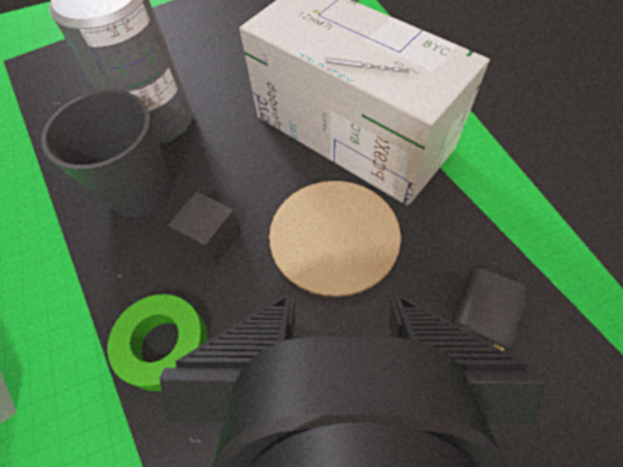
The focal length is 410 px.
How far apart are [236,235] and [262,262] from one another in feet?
0.098

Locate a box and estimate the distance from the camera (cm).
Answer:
[363, 102], 28.2 cm

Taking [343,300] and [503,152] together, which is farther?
[503,152]

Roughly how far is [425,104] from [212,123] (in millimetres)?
209

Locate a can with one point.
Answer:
(124,52)

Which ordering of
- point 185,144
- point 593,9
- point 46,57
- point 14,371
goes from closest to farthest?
point 14,371, point 185,144, point 46,57, point 593,9

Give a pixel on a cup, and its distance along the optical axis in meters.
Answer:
[103,138], 0.329 meters

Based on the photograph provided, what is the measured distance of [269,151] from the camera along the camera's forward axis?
0.370 meters

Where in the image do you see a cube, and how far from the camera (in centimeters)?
[206, 227], 29.4 centimeters

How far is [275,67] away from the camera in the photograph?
31.9 cm

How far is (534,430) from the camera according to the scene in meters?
0.252

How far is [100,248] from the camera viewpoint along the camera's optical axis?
1.076 ft

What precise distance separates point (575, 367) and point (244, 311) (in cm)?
22.5

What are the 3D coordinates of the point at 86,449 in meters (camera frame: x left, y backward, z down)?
(0.140, -0.258, 0.135)

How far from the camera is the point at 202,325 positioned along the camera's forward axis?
282 mm

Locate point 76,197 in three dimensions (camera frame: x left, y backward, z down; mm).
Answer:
(199, -354, -31)

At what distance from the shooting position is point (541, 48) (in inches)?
59.96

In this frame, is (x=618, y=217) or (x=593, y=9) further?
(x=593, y=9)

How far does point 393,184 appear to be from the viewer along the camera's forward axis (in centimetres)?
32.7

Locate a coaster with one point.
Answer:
(335, 239)

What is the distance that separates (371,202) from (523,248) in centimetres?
12.1

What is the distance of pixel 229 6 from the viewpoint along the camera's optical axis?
1.577ft
